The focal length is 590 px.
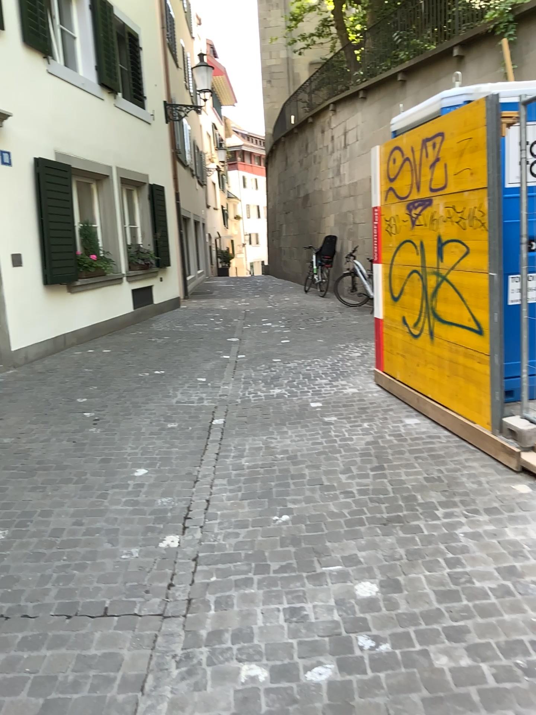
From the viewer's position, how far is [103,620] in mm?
2400

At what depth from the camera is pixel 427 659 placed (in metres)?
2.07

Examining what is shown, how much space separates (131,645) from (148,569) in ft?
1.66

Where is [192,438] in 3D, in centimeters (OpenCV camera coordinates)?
(-58, 63, 452)

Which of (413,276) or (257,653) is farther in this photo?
(413,276)

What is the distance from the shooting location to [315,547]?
112 inches

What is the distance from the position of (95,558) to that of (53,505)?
0.68m

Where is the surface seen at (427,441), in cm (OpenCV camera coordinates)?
(108, 59, 408)

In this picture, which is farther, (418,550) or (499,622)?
(418,550)

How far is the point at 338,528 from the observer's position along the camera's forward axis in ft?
9.86

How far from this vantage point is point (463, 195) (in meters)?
3.67

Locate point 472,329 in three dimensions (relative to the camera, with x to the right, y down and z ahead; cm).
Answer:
(131, -17, 386)

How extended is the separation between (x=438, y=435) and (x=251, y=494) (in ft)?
4.87

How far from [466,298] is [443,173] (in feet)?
2.76

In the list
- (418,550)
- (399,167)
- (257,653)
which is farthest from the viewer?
(399,167)

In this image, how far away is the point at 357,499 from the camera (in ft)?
10.8

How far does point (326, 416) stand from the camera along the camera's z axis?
4.84m

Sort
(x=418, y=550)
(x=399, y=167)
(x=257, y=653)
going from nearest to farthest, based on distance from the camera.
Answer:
(x=257, y=653) < (x=418, y=550) < (x=399, y=167)

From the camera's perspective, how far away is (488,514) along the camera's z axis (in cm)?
301

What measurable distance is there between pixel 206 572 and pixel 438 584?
3.33 feet

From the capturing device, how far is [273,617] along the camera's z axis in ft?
7.72

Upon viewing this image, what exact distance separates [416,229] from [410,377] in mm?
1181
